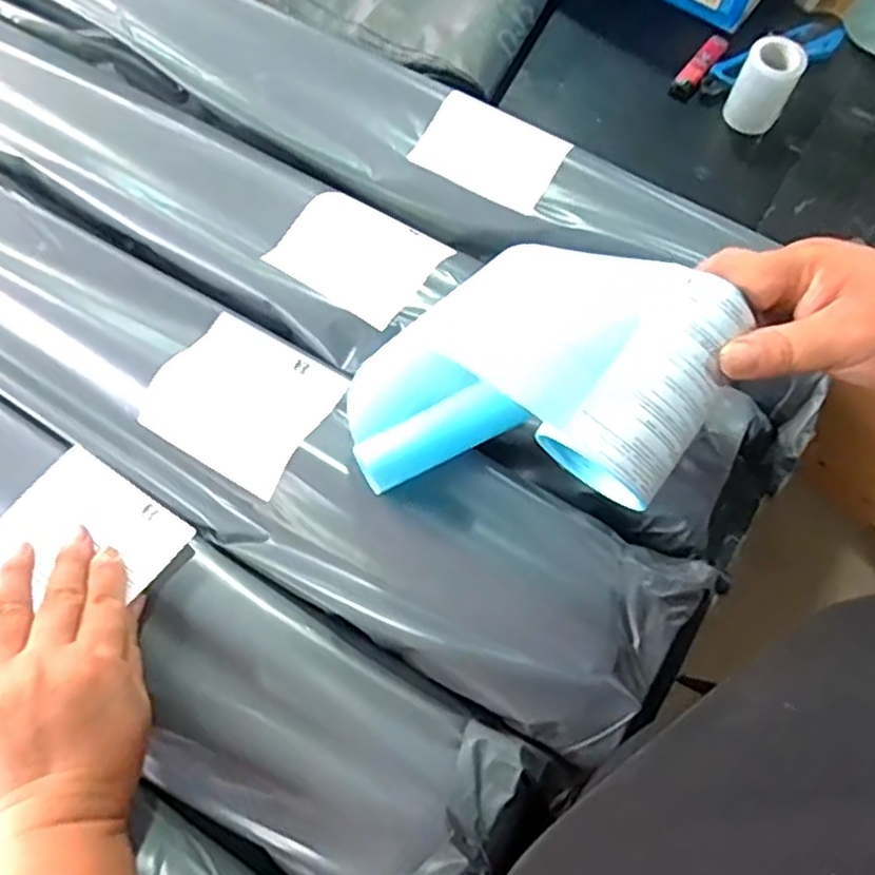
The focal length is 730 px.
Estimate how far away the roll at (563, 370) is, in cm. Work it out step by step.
Edges: (360, 365), (720, 391)
Real size ~ 18.6 cm
Apparent size = sqrt((720 - 360)**2 + (391 - 365)**2) = 361 px
Distance = focal length * real size / apparent size = 730 * 18.6 / 361 = 37.6 cm
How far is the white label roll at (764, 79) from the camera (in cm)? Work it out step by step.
Edges: (788, 38), (736, 132)
Real size ~ 9.8 cm
Apparent size = sqrt((788 - 736)**2 + (132 - 38)**2) = 107 px
Distance = focal length * real size / apparent size = 730 * 9.8 / 107 = 66.9 cm
